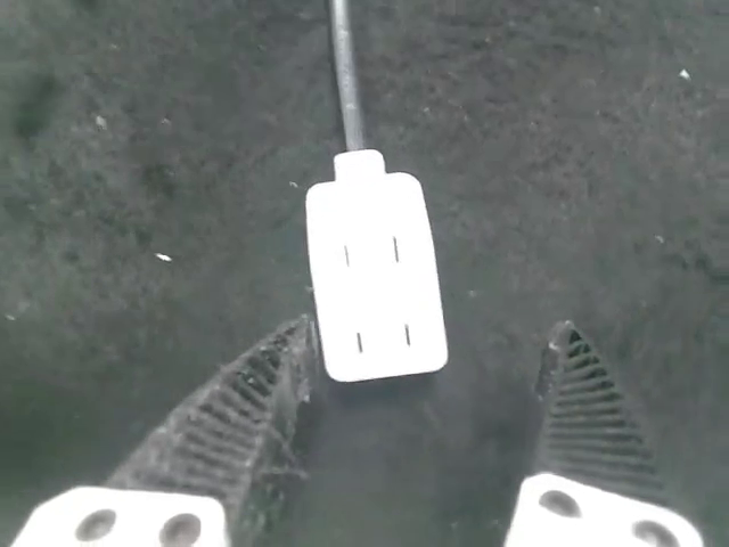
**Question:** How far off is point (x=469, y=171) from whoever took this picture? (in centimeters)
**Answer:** 14.4 centimeters

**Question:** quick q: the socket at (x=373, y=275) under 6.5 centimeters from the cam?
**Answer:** no

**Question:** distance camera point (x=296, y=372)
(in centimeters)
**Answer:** 11.7 centimeters

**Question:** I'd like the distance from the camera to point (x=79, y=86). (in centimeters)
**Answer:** 14.1 centimeters

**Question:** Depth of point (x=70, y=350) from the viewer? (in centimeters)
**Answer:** 14.5 centimeters

